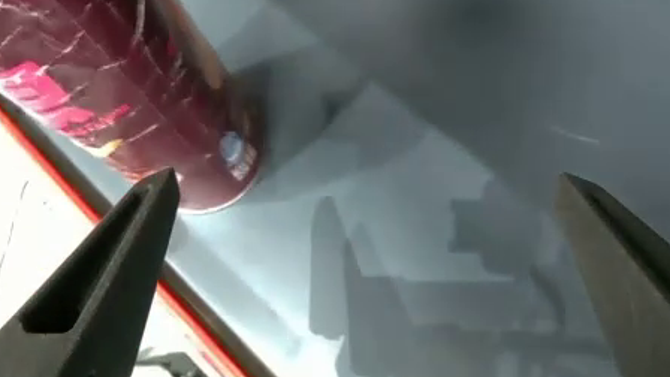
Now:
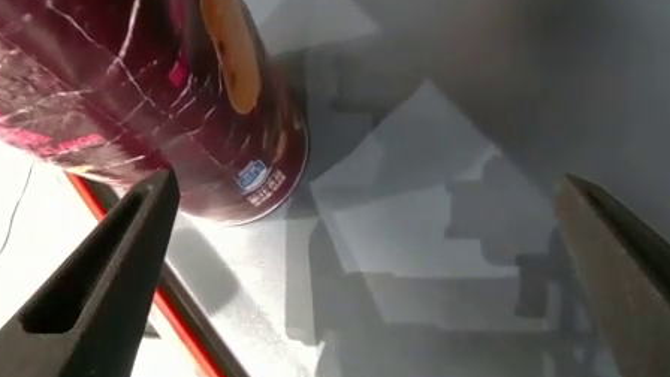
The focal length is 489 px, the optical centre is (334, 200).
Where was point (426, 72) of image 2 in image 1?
[364, 71]
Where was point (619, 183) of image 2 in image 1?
[533, 139]
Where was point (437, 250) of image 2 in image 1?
[389, 213]
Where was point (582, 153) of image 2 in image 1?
[499, 119]
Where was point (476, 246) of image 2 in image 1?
[421, 205]
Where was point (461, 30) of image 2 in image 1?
[388, 34]
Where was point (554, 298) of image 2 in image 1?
[491, 239]
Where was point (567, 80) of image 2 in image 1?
[480, 62]
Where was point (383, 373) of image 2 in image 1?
[356, 320]
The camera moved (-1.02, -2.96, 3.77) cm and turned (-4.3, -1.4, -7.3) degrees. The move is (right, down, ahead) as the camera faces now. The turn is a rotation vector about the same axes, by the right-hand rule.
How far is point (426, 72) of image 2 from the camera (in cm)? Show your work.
Match in image 1: (364, 71)
Lens distortion: small
Corrected for the turn = (364, 71) rotated by (4.3, 1.4, 7.3) degrees = (396, 36)
Shift in y = 36 - 72 = -36 px
Pixels from centre = 36 - 200 = -164 px
Depth = (focal length · move down - pixels from centre · move ahead) / shift = (489 · (-2.96) - (-164) · 3.77) / (-36) = (-1447.44 - (-618.28)) / (-36) = -829.16 / (-36) = 23.0 cm
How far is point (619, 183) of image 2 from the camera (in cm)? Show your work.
Match in image 1: (533, 139)
Lens distortion: small
Corrected for the turn = (533, 139) rotated by (4.3, 1.4, 7.3) degrees = (558, 128)
Shift in x = 558 - 619 = -61 px
Pixels from centre = 558 - 334 = 224 px
Depth = (focal length · move right - pixels from centre · move ahead) / shift = (489 · (-1.02) - 224 · 3.77) / (-61) = (-498.78 - 844.48) / (-61) = -1343.26 / (-61) = 22.0 cm
